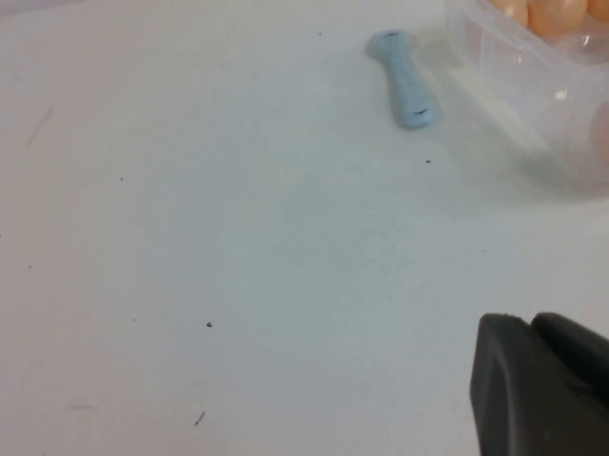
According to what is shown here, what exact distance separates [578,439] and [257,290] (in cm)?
25.5

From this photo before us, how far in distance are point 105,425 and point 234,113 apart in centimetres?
26.9

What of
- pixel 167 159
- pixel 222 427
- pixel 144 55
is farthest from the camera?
pixel 144 55

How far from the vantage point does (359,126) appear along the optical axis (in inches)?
16.38

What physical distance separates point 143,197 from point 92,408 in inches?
6.40

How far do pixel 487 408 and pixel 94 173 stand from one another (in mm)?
380

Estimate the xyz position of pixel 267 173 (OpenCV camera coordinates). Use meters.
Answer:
(-0.026, -0.041, 0.393)

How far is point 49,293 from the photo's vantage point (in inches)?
13.51

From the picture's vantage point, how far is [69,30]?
2.184ft

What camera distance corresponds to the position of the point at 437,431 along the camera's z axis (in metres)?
0.237

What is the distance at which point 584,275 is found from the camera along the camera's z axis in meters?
0.285

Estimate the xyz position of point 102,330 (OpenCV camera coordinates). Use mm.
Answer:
(-110, 52, 314)

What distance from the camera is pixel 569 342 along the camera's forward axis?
0.098m

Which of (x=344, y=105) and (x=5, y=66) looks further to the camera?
(x=5, y=66)

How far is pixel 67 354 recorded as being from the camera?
0.305 metres

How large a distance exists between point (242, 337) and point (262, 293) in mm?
30

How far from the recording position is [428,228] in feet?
1.074

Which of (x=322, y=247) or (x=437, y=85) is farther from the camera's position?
(x=437, y=85)

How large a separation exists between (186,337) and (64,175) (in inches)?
8.04

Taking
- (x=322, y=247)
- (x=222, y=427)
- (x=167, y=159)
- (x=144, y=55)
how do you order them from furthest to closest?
(x=144, y=55)
(x=167, y=159)
(x=322, y=247)
(x=222, y=427)

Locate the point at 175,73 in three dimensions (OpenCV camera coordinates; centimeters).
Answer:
(-12.0, -14.7, 53.3)

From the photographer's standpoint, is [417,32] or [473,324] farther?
[417,32]

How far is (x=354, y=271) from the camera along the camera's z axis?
1.028 ft
